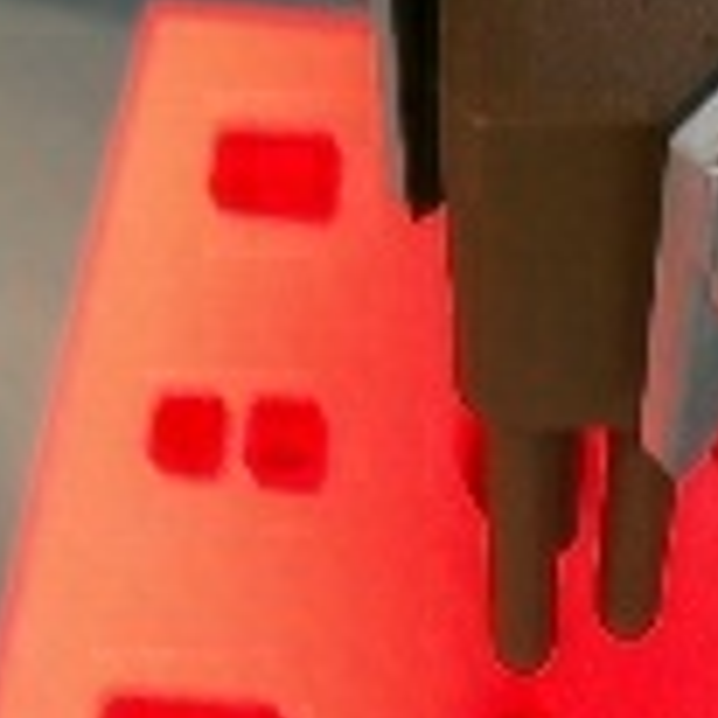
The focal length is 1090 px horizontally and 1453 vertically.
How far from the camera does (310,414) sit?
29.2 cm

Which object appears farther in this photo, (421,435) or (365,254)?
(365,254)

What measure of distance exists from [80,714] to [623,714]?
12.5 centimetres

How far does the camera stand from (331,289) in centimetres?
30.7

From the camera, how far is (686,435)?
138 mm

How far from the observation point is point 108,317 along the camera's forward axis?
1.002 ft

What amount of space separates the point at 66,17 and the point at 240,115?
126 millimetres

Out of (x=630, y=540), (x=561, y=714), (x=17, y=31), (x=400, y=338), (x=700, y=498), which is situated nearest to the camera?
(x=630, y=540)

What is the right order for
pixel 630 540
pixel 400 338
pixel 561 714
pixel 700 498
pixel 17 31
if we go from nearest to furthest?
pixel 630 540 < pixel 561 714 < pixel 700 498 < pixel 400 338 < pixel 17 31

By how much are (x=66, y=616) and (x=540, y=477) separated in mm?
146

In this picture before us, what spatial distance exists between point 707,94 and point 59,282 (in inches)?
11.36

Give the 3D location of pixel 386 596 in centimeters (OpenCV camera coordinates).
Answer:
(0.7, 4.3, 26.4)

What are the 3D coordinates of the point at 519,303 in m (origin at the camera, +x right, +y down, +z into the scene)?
(0.020, -0.005, 0.137)

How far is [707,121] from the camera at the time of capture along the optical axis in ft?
0.387

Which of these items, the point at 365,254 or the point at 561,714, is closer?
the point at 561,714

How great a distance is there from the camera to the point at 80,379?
29.7 cm

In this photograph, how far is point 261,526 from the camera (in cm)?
27.4

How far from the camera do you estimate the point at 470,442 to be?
0.292 meters

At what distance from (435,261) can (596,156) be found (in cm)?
18.8

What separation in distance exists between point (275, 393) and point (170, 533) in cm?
3.9

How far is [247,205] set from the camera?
1.141 feet

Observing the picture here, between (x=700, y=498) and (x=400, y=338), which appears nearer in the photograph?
(x=700, y=498)

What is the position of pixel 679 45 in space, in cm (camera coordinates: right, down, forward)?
(3.8, -2.8, 12.7)
